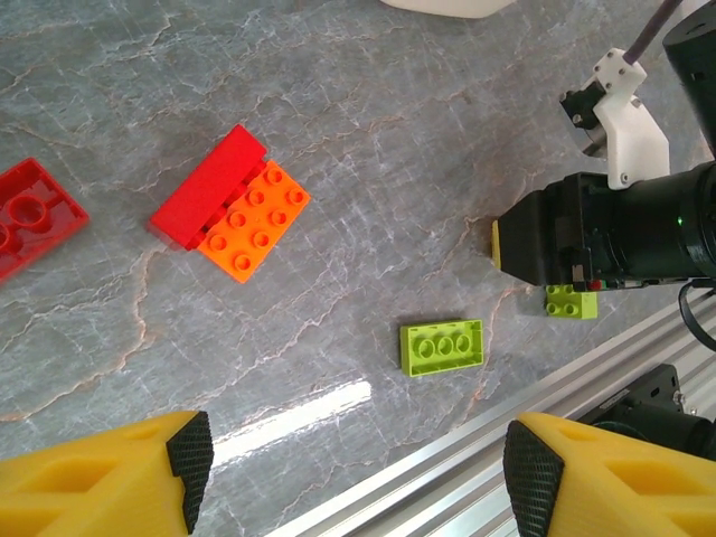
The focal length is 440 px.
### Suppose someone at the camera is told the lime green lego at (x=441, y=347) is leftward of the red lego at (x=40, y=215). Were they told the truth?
No.

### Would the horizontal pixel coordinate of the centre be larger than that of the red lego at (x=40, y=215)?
Yes.

